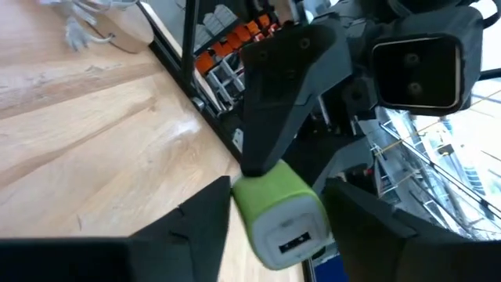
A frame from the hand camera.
Q: How broad is the small green-and-white charger block?
A: About 2.8cm
Q: Please tell me the depth of the small green-and-white charger block as seen from the camera.
A: About 8.7cm
